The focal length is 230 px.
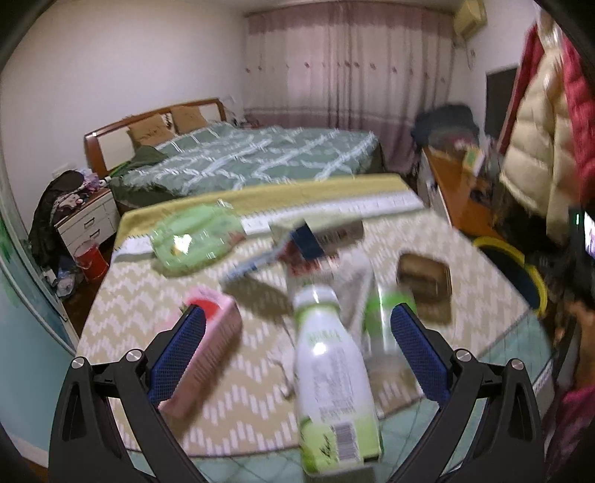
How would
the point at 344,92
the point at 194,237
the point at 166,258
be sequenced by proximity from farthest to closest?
the point at 344,92 > the point at 194,237 > the point at 166,258

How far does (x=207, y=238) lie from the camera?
0.999 feet

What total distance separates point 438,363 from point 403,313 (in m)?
0.036

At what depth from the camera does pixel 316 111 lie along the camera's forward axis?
277.4 centimetres

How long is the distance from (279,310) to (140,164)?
6.038ft

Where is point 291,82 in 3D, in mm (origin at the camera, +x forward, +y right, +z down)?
(2641, -51, -2295)

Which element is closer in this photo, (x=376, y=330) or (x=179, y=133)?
(x=376, y=330)

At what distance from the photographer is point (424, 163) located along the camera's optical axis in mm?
1664

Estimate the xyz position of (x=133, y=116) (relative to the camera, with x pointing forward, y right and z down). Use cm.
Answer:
(158.4, -162.1, -128.8)

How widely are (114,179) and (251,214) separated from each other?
1.768 meters

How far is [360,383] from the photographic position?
121mm

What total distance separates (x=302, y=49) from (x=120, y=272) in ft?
11.211

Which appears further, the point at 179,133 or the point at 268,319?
the point at 179,133

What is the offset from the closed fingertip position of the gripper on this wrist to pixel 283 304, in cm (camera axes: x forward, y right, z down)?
(11.0, -1.2, 3.0)

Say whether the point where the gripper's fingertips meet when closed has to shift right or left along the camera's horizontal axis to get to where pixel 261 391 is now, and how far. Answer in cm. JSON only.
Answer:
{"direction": "left", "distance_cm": 2.8}

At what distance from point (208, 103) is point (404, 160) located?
105.18 inches

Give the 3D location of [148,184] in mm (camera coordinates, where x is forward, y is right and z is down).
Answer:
(1159, -900, -372)

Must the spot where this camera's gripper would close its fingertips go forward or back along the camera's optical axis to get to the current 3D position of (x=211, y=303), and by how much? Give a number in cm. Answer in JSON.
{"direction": "forward", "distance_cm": 5.8}

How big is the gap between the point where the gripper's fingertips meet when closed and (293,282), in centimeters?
8.1

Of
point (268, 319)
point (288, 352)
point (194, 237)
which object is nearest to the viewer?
point (288, 352)

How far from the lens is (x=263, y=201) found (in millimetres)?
410

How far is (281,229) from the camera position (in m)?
0.301

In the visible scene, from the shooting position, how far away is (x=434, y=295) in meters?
0.213

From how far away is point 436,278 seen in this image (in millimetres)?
230

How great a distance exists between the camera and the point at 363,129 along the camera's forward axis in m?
2.636

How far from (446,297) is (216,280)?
268mm

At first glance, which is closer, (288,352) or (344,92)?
(288,352)
